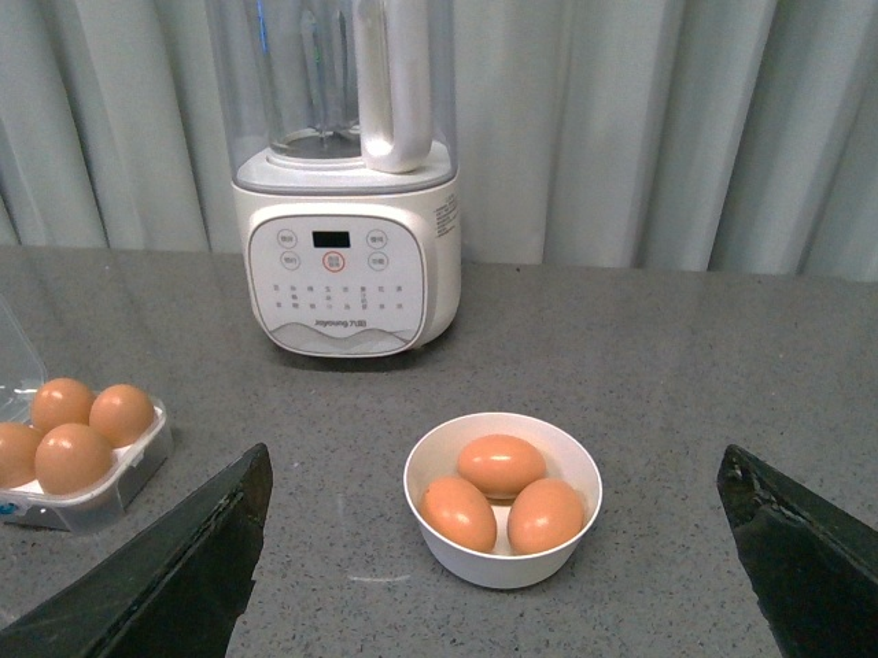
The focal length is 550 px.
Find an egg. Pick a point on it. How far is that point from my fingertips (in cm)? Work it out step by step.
Where the fingertips would meet: at (483, 459), depth ≈ 10.0 cm
Egg: at (453, 507), depth ≈ 31.3 cm
Forward = object depth - fingertip depth = 31.3 - 10.0 = 21.3 cm
Right of the fingertips ≈ 0.0 cm
Down from the fingertips ≈ 7.6 cm
Total distance = √(forward² + right² + down²) = √(21.3² + 0.0² + 7.6²) = 22.6 cm
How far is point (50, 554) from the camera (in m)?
0.34
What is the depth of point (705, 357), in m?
0.52
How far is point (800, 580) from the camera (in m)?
0.08
